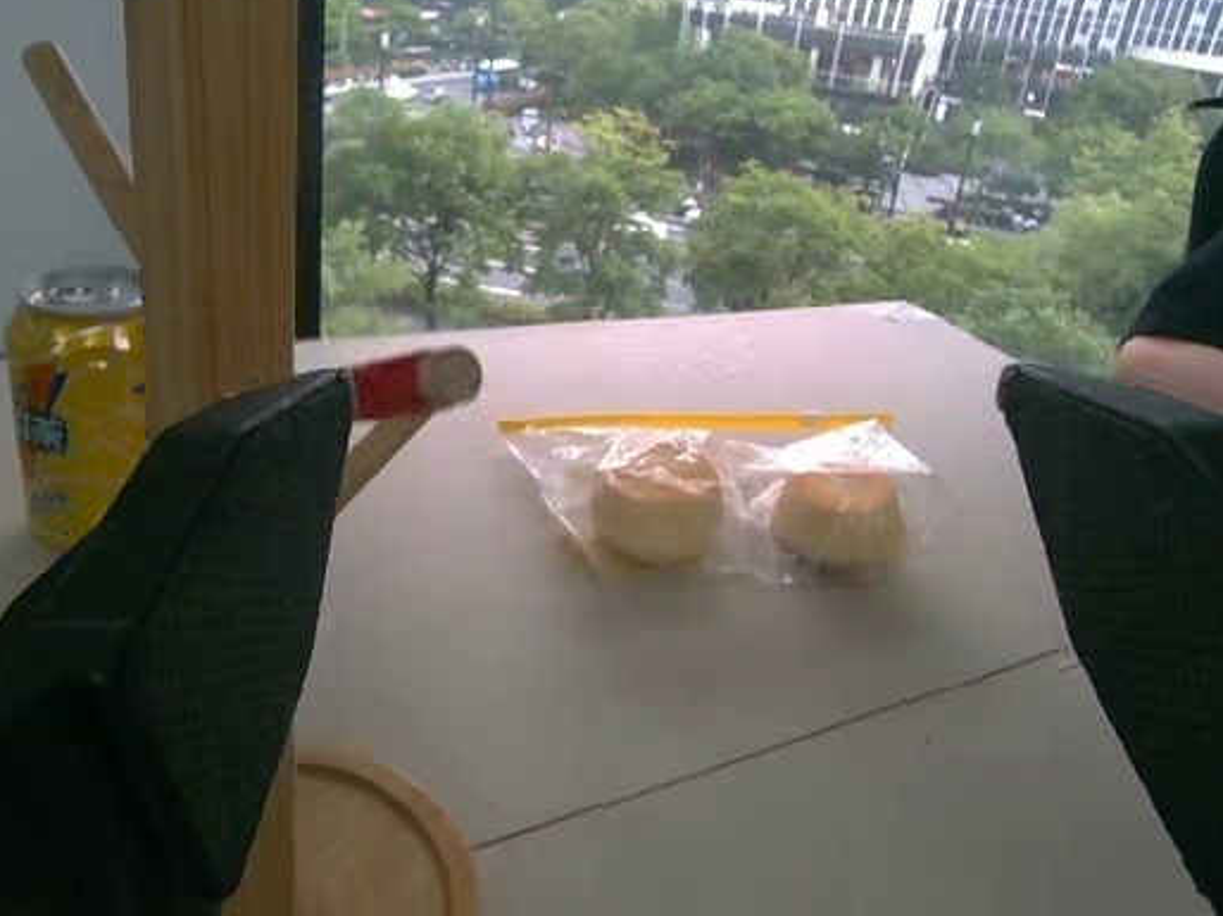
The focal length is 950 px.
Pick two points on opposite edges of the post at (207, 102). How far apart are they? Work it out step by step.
Real size ≈ 2.9 cm
Edge pixels: (129, 102), (296, 102)
Size in pixels = 296 - 129 = 167 px
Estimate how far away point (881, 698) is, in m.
0.381
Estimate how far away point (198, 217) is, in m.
0.159
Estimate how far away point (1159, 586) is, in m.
0.073
